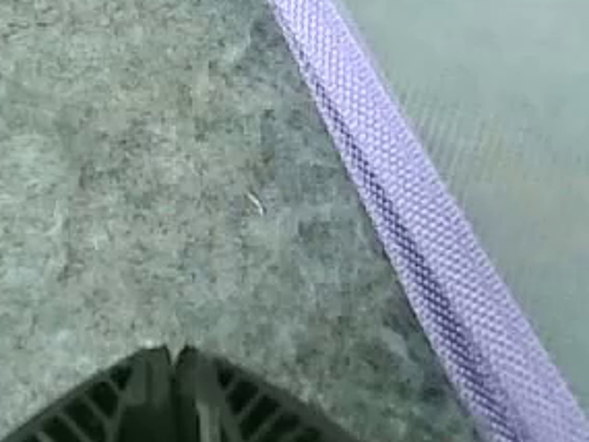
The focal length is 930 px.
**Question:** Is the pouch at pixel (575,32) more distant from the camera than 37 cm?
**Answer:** Nope

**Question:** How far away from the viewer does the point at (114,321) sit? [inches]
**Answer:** Approx. 6.3 in

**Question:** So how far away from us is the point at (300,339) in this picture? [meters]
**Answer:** Approx. 0.161 m

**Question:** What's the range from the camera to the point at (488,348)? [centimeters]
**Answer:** Approx. 14.6 cm

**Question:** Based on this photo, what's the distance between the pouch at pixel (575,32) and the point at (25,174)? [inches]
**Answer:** Approx. 4.3 in

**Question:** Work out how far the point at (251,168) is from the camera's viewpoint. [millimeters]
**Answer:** Approx. 171 mm

